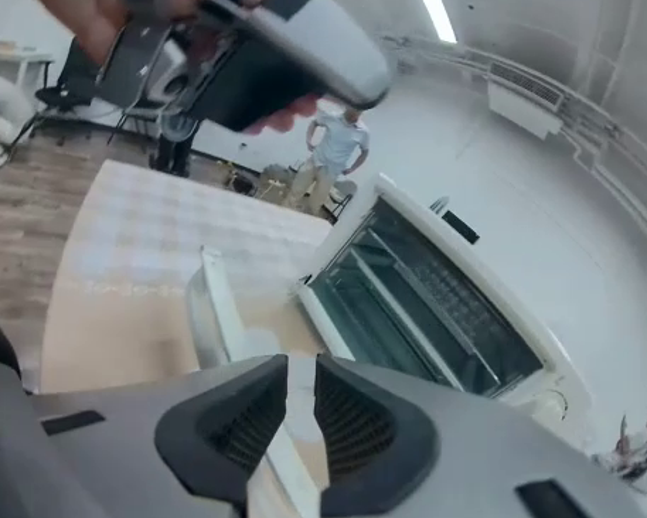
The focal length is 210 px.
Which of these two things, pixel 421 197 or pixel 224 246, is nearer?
pixel 224 246

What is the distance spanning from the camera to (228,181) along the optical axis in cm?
242.9

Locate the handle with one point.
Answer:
[205,304]

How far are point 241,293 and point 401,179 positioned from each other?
11.026ft

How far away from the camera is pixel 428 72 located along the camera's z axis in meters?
2.730

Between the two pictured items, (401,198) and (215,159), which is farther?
(215,159)

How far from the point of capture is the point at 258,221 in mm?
557

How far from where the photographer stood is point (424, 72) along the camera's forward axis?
2.770m

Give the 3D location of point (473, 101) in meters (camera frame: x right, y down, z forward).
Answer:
(2.251, -2.284, 2.381)

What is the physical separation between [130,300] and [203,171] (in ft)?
8.624

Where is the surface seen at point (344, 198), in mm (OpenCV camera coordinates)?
(385, -1067, 3724)

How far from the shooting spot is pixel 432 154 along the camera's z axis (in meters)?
2.832

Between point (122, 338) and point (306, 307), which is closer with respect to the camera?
point (122, 338)

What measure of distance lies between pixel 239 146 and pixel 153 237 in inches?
120.45

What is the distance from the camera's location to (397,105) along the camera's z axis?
123.07 inches

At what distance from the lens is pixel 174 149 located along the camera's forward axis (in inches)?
67.49

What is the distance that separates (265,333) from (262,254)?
0.658 feet

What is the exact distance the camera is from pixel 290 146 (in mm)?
3183
